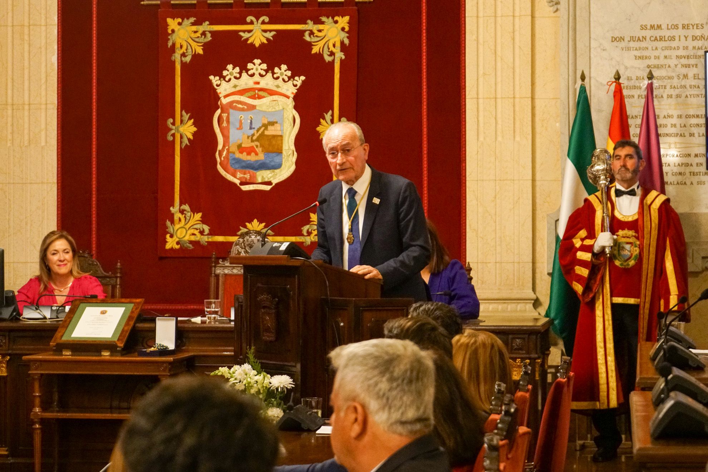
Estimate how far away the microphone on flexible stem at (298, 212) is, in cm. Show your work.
Opposite edges: (260, 242), (325, 198)
True size: about 31.8 cm
Size in the image = sqrt((325 - 260)^2 + (242 - 198)^2) = 78 px
Focal length: about 1710 px
Depth = focal length * true size / size in the image = 1710 * 31.8 / 78 = 697.2 cm
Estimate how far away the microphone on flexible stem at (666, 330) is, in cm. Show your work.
Opposite edges: (701, 298), (651, 359)
True size: about 32.7 cm
Size in the image = sqrt((701 - 651)^2 + (359 - 298)^2) = 79 px
Depth = focal length * true size / size in the image = 1710 * 32.7 / 79 = 707.8 cm
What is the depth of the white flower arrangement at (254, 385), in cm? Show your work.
Opposite edges: (219, 367), (282, 415)
True size: about 25.8 cm
Size in the image = sqrt((282 - 219)^2 + (415 - 367)^2) = 79 px
Depth = focal length * true size / size in the image = 1710 * 25.8 / 79 = 558.5 cm
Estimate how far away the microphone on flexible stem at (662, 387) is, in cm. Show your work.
Opposite edges: (664, 362), (656, 406)
True size: about 12.7 cm
Size in the image = sqrt((664 - 656)^2 + (406 - 362)^2) = 45 px
Depth = focal length * true size / size in the image = 1710 * 12.7 / 45 = 482.6 cm
